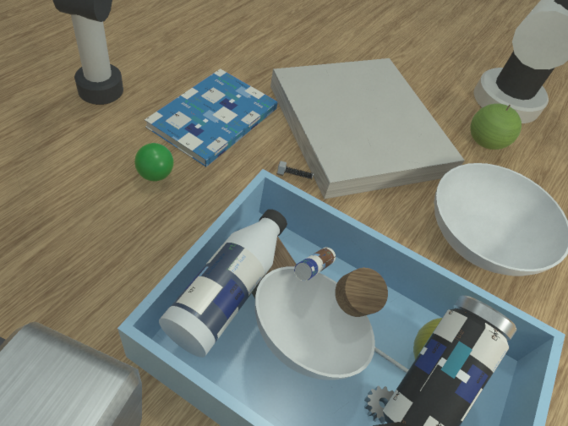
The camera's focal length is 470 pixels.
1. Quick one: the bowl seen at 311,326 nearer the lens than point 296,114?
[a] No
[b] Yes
[b] Yes
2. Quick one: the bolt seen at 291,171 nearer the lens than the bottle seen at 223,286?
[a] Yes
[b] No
[b] No
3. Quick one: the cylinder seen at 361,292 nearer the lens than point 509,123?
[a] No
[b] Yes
[b] Yes
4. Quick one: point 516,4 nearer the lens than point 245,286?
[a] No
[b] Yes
[a] No
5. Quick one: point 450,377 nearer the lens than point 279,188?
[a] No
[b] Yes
[b] Yes
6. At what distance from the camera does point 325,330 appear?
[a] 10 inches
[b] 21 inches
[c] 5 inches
[b] 21 inches
